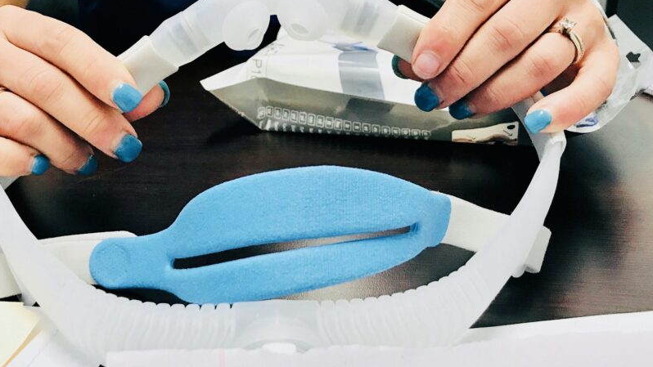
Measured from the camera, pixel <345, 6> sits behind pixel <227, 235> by 0.050 m.
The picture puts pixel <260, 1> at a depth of 0.361 m.
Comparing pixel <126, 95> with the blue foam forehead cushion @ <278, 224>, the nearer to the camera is the blue foam forehead cushion @ <278, 224>.
